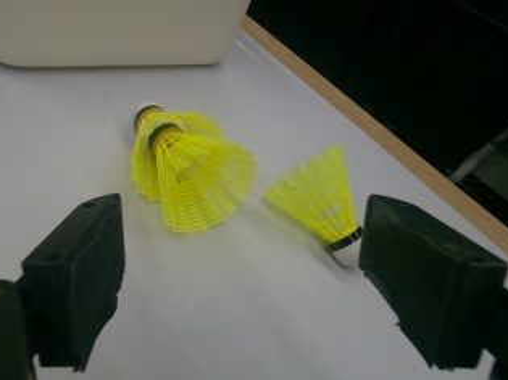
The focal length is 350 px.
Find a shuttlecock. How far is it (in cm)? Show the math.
Position in the image: (194, 181)
Edges: (135, 116), (231, 211)
Span in pixels = sqrt((231 - 135)^2 + (211 - 116)^2) = 135 px
Physical span ≈ 9.8 cm
Distance = focal length * physical span / span in pixels = 350 * 9.8 / 135 = 25.4 cm
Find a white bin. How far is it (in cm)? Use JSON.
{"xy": [28, 33], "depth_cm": 25.4}
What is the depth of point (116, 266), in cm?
9.2
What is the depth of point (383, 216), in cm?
8.9
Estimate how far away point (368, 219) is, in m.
0.095
